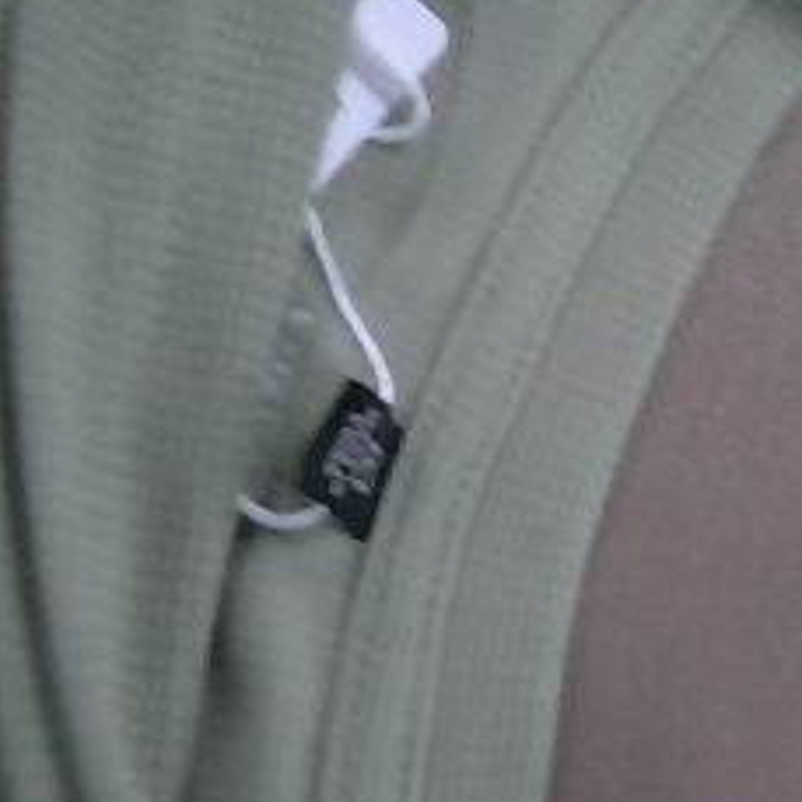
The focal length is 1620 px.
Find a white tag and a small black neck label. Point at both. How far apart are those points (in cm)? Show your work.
White tag: pixel (397, 40), depth ~ 20.1 cm
Small black neck label: pixel (355, 450), depth ~ 18.5 cm
Offset in the image plane ~ 5.3 cm
Depth offset = 20.1 - 18.5 = 1.6 cm
Straight-line distance = sqrt(offset in the image plane**2 + depth offset**2) = sqrt(5.3**2 + 1.6**2) = 5.5 cm
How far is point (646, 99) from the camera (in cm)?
21.0
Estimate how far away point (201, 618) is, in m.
0.177
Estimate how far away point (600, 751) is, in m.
0.195
